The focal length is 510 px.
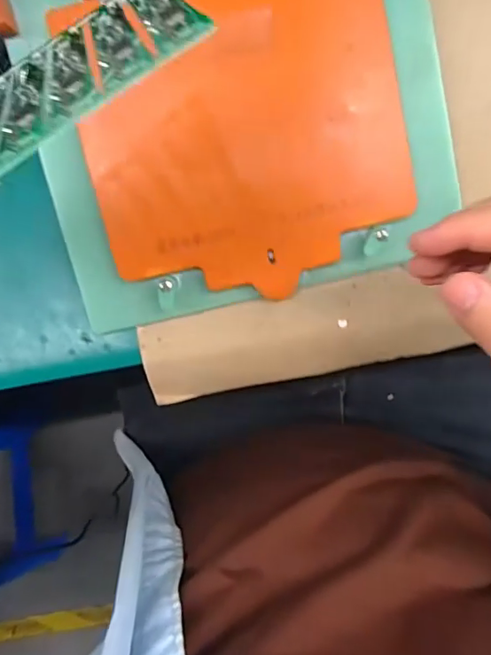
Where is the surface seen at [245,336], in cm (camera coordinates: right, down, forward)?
(0.0, 0.7, 35.5)

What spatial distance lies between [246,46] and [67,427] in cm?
92.6

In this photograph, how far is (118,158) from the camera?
1.045 ft

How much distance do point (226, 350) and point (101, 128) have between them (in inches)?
6.30

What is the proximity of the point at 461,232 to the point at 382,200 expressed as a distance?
0.360 ft

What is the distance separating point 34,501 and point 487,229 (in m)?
1.05

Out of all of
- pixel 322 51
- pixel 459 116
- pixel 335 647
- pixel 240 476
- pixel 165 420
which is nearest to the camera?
pixel 335 647

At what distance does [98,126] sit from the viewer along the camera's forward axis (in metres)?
0.31

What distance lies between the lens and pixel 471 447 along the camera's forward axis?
1.590 ft

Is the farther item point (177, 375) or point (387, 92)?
point (177, 375)

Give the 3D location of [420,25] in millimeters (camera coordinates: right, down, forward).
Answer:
(108, -186, 314)

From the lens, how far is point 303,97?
313 mm

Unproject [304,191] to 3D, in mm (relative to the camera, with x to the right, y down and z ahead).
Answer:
(38, -86, 324)

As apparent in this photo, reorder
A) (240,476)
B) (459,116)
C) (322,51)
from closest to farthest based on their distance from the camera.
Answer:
1. (322,51)
2. (459,116)
3. (240,476)

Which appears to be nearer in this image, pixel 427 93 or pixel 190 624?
pixel 190 624

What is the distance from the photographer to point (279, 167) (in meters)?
0.32

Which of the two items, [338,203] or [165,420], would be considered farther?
[165,420]

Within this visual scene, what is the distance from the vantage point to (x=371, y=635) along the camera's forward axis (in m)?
0.24

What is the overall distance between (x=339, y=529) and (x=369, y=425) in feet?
0.56

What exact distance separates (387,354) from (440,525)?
119 mm

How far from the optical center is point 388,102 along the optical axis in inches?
12.33

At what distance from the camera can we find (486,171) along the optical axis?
0.34 metres

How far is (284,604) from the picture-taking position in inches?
10.49
